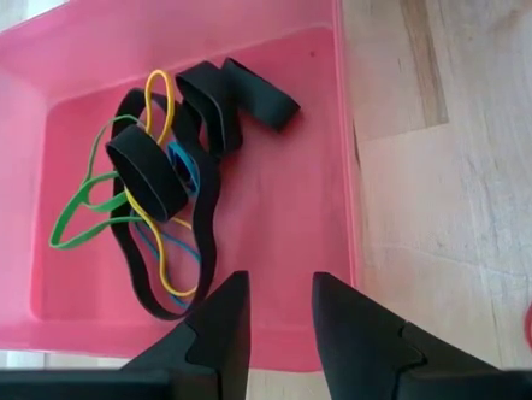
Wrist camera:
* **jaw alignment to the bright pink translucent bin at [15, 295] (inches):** left by 6.8 and down by 3.4
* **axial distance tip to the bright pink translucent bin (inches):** 5.5
